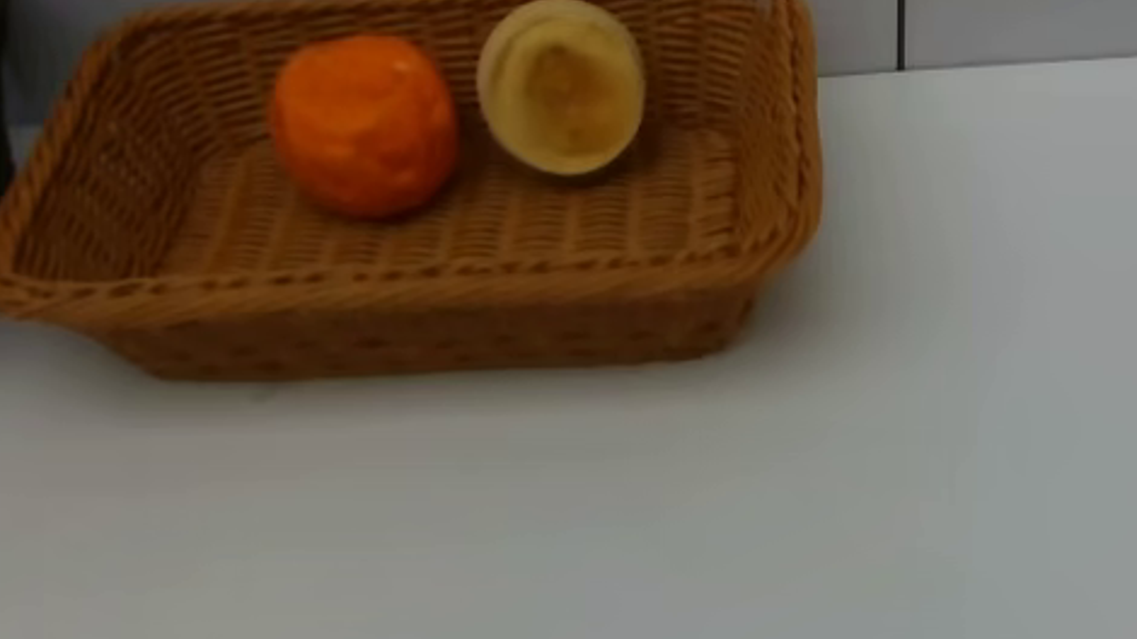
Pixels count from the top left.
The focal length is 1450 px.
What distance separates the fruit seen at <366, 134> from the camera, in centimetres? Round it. The camera sees the fruit seen at <366, 134> at a depth of 55 cm.
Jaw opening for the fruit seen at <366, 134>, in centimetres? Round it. The fruit seen at <366, 134> has a width of 7 cm.
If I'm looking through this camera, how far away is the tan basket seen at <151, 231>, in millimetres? The range from the camera to the tan basket seen at <151, 231> is 580 mm.
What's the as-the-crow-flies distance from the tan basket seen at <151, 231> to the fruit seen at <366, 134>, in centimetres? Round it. The tan basket seen at <151, 231> and the fruit seen at <366, 134> are 10 cm apart.
